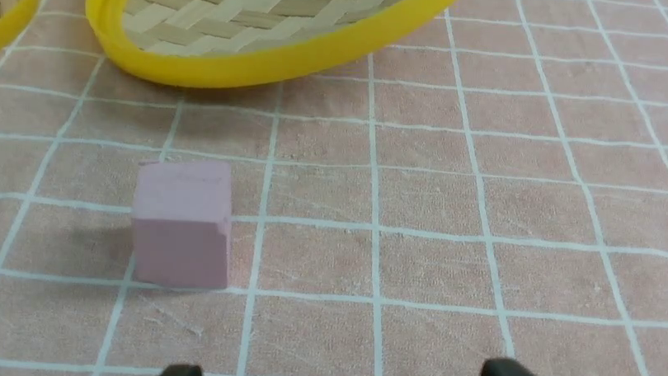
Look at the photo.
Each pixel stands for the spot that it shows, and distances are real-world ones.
range the spot at x=57, y=49 to the spot at x=198, y=322: 8.1 inches
Distance (the pink cube near x=181, y=226, the spot at x=88, y=350): 2.1 inches
